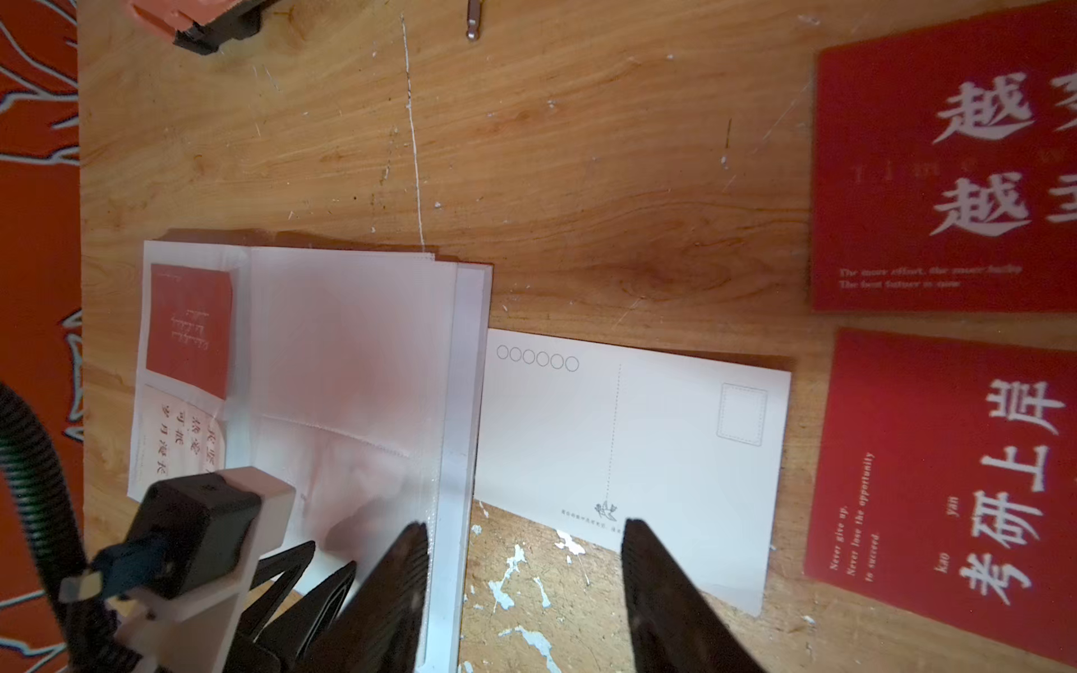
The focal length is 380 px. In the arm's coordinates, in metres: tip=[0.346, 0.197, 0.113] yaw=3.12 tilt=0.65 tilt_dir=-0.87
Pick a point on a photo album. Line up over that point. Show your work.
Photo album: at (349, 349)
Where the gripper would land: (620, 445)
Error right in the image ≈ -0.182 m
Error up in the image ≈ 0.037 m
Image right, in the arm's axes = (cos(yaw), sin(yaw)) = (cos(3.12), sin(3.12)) = (-1.000, 0.022)
Image up, in the arm's axes = (-sin(yaw), cos(yaw)) = (-0.022, -1.000)
Move = error right · image right + error up · image up = -0.182 · (-1.000, 0.022) + 0.037 · (-0.022, -1.000) = (0.181, -0.041) m
Goal = tip + move = (0.346, 0.197) + (0.181, -0.041) = (0.527, 0.156) m
Length of the move = √(0.181² + (-0.041)²) = 0.186 m
Lined up to begin with (within 0.02 m)? 0.186 ≥ 0.02, so no
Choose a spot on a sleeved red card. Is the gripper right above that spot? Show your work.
Sleeved red card: at (189, 326)
Where the gripper would land: (620, 445)
Error right in the image ≈ -0.363 m
Error up in the image ≈ 0.051 m
Image right, in the arm's axes = (cos(yaw), sin(yaw)) = (cos(3.12), sin(3.12)) = (-1.000, 0.022)
Image up, in the arm's axes = (-sin(yaw), cos(yaw)) = (-0.022, -1.000)
Move = error right · image right + error up · image up = -0.363 · (-1.000, 0.022) + 0.051 · (-0.022, -1.000) = (0.362, -0.059) m
Goal = tip + move = (0.346, 0.197) + (0.362, -0.059) = (0.708, 0.138) m
Length of the move = √(0.362² + (-0.059)²) = 0.367 m
Lined up (within 0.02 m)? 0.367 ≥ 0.02, so no
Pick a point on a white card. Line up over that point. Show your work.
White card: at (641, 455)
Where the gripper would land: (620, 445)
Error right in the image ≈ 0.010 m
Error up in the image ≈ -0.004 m
Image right, in the arm's axes = (cos(yaw), sin(yaw)) = (cos(3.12), sin(3.12)) = (-1.000, 0.022)
Image up, in the arm's axes = (-sin(yaw), cos(yaw)) = (-0.022, -1.000)
Move = error right · image right + error up · image up = 0.010 · (-1.000, 0.022) + (-0.004) · (-0.022, -1.000) = (-0.010, 0.004) m
Goal = tip + move = (0.346, 0.197) + (-0.010, 0.004) = (0.336, 0.201) m
Length of the move = √((-0.010)² + 0.004²) = 0.011 m
Lined up to begin with (within 0.02 m)? 0.011 < 0.02, so yes
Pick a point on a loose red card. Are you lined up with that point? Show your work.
Loose red card: at (944, 466)
Where the gripper would land: (620, 445)
Error right in the image ≈ 0.113 m
Error up in the image ≈ 0.007 m (as if seen from straight overhead; perspective puts the point's pixel below the landing spot)
Image right, in the arm's axes = (cos(yaw), sin(yaw)) = (cos(3.12), sin(3.12)) = (-1.000, 0.022)
Image up, in the arm's axes = (-sin(yaw), cos(yaw)) = (-0.022, -1.000)
Move = error right · image right + error up · image up = 0.113 · (-1.000, 0.022) + 0.007 · (-0.022, -1.000) = (-0.113, -0.005) m
Goal = tip + move = (0.346, 0.197) + (-0.113, -0.005) = (0.233, 0.192) m
Length of the move = √((-0.113)² + (-0.005)²) = 0.113 m
Lined up (within 0.02 m)? 0.113 ≥ 0.02, so no
